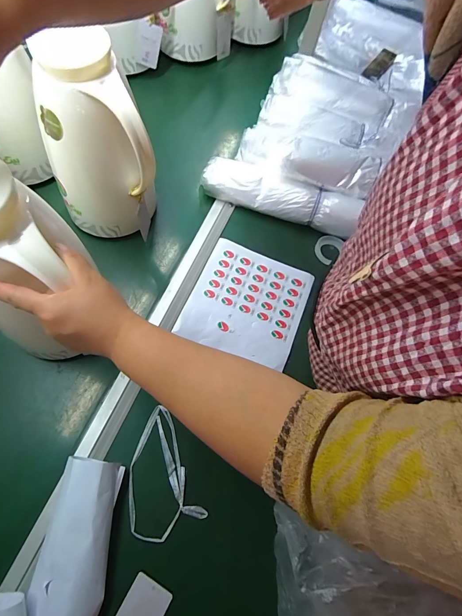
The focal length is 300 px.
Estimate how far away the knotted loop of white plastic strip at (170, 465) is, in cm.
41.7
